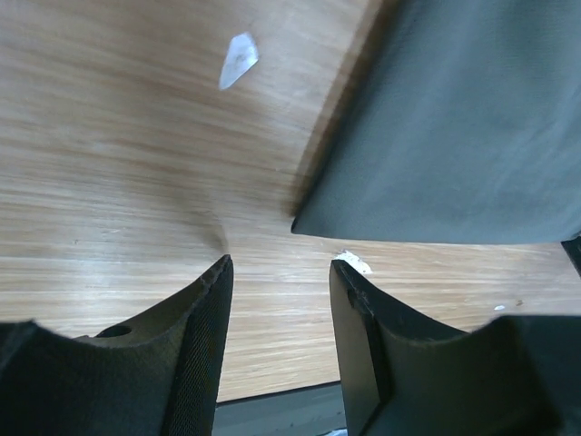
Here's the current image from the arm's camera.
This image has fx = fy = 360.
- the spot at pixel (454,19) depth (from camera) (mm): 111
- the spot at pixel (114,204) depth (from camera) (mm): 118
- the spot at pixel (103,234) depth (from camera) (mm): 124
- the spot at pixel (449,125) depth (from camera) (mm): 143
